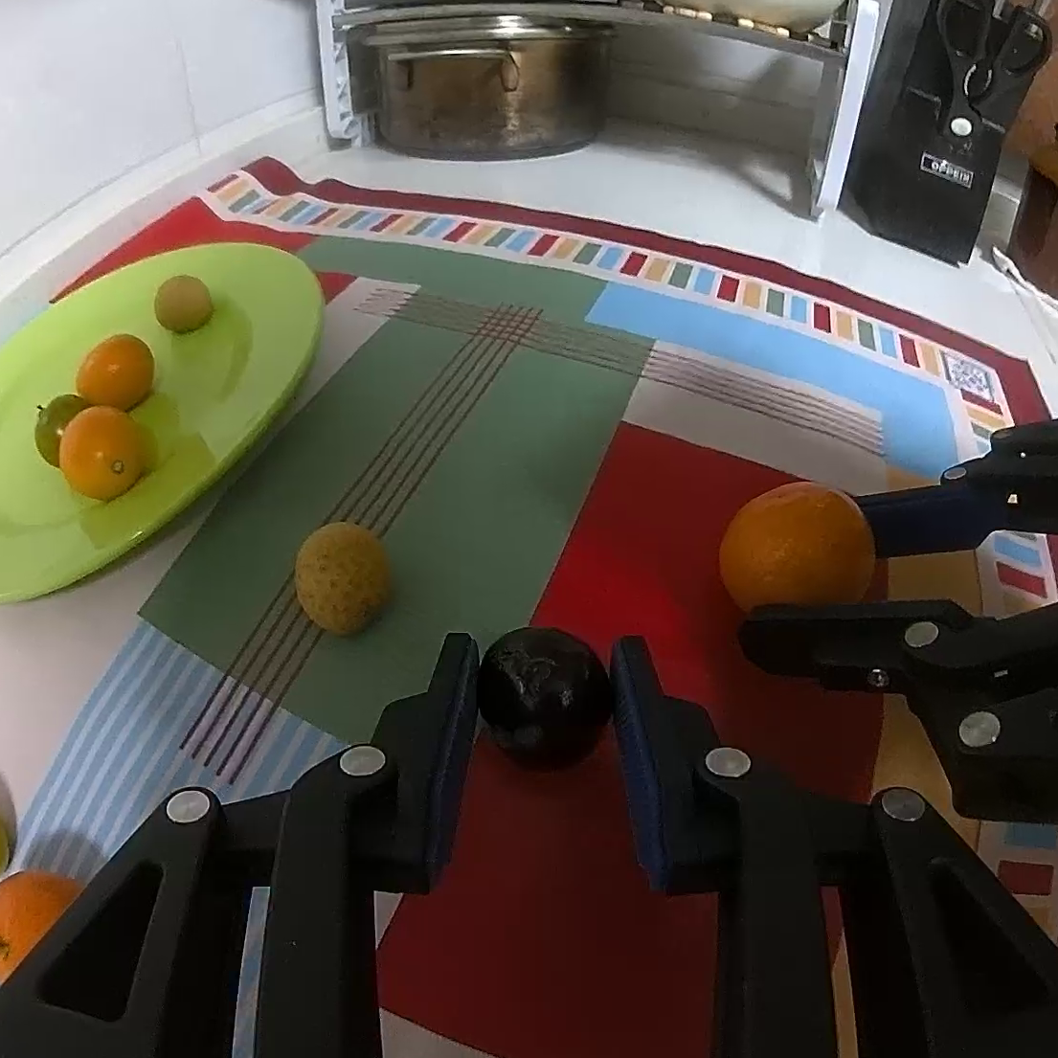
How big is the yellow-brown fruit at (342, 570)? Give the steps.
Physical span ≈ 2.9 cm
Opposite edges: (342, 522), (342, 636)
Span in pixels = 636 - 522 = 114 px
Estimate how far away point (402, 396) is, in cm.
20.8
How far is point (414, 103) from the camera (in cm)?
35.2
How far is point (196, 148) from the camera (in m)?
0.308
